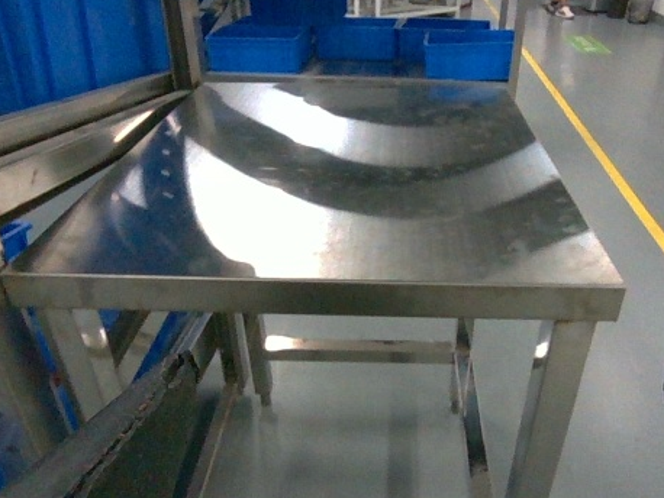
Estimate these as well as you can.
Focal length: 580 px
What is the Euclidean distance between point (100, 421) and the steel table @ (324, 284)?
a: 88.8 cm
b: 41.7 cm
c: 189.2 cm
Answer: b
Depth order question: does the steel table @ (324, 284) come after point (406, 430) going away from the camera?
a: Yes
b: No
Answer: b
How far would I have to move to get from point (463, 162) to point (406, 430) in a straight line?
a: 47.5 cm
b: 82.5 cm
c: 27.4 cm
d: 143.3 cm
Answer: b
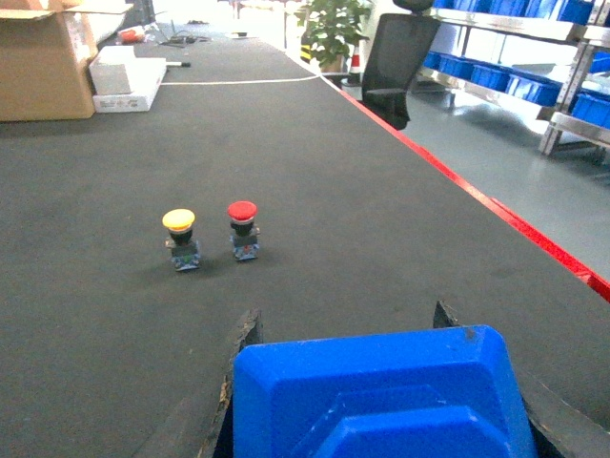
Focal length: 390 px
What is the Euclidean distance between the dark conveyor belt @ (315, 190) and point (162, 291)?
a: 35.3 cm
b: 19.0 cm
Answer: a
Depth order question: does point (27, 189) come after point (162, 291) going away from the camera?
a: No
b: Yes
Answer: b
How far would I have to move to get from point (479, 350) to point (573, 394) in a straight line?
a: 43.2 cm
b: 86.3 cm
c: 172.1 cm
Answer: a
